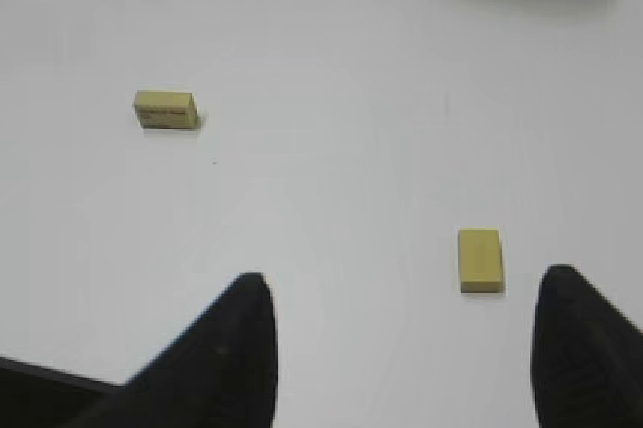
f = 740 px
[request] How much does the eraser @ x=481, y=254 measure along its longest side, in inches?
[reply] 1.3in
